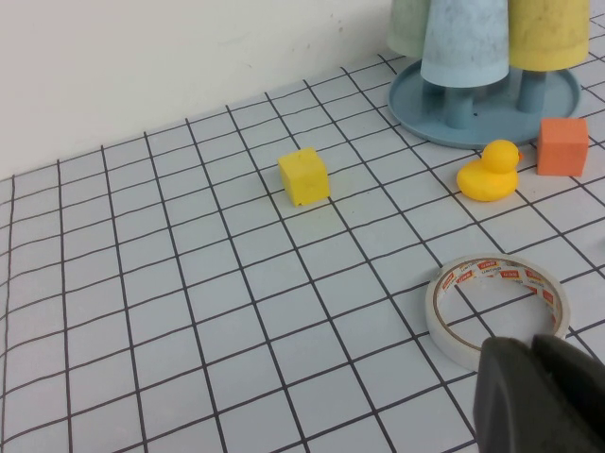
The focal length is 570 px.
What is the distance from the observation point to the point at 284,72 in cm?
66.5

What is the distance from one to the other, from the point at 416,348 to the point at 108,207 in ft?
1.076

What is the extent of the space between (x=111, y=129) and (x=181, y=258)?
0.722 ft

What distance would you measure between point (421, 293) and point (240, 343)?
0.451 ft

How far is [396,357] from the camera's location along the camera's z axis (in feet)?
1.276

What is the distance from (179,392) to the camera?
394mm

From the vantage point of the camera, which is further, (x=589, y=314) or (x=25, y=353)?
(x=25, y=353)

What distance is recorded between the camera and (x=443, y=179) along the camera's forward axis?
51.2cm

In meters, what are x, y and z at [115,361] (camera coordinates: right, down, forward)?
(-0.138, 0.095, 0.421)

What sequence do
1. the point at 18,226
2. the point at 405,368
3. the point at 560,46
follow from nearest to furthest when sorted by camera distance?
the point at 405,368 → the point at 560,46 → the point at 18,226

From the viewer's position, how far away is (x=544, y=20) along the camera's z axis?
0.478m

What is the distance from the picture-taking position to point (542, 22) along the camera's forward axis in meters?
0.480

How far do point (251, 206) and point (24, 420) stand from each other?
0.809 feet

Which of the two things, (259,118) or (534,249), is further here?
(259,118)

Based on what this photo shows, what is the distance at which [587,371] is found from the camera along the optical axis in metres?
0.097

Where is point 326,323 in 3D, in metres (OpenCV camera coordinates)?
(0.015, 0.067, 0.417)

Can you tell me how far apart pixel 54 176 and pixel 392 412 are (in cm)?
43.5

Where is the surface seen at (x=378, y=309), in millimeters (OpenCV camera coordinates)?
(53, 57, 419)

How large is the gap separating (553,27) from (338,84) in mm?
245

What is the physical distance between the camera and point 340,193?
0.519 meters

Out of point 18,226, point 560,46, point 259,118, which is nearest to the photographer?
point 560,46

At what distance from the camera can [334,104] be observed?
629 millimetres

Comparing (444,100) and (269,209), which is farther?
(444,100)
